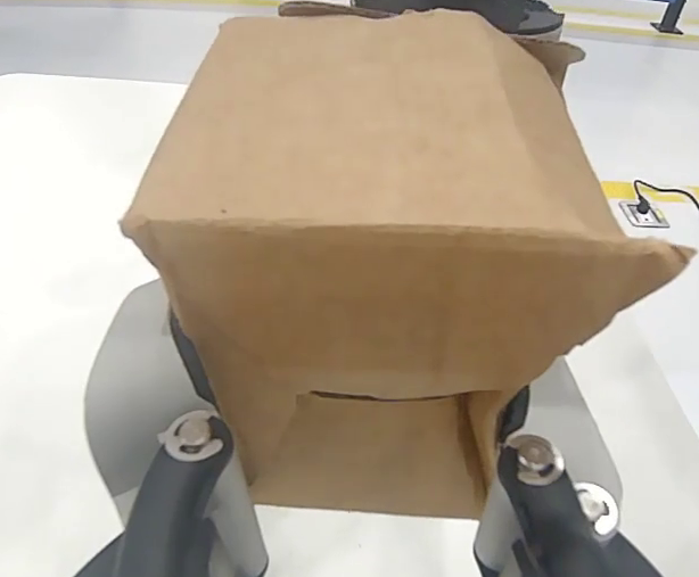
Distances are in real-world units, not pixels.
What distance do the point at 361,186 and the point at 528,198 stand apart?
0.023 meters

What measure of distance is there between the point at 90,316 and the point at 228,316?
0.313m

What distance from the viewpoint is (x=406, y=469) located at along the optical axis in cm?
11.6

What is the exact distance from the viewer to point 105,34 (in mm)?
2363

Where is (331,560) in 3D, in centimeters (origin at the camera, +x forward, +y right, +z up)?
(25.2, -0.9, -13.0)

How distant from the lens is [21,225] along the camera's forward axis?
0.421 m

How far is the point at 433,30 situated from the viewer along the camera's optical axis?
11.0 cm

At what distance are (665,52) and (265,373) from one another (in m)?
3.309

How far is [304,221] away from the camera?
73 mm

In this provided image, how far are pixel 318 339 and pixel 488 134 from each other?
42 mm

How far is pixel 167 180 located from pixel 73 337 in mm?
305

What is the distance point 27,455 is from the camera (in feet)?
0.918

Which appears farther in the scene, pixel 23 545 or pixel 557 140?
pixel 23 545

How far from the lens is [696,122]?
2.142m

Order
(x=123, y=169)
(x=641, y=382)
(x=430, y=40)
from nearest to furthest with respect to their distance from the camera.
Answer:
(x=430, y=40) → (x=641, y=382) → (x=123, y=169)

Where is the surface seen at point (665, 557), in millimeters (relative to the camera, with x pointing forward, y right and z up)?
(266, 166, -140)

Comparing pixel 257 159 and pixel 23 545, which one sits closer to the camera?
pixel 257 159

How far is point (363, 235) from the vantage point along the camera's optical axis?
0.072m

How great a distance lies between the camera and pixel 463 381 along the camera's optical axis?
0.303 feet

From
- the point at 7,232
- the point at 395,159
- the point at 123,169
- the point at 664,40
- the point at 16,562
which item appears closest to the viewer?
the point at 395,159

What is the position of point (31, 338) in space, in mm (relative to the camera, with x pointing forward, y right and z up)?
(339, -198, -31)

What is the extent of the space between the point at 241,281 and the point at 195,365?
29mm
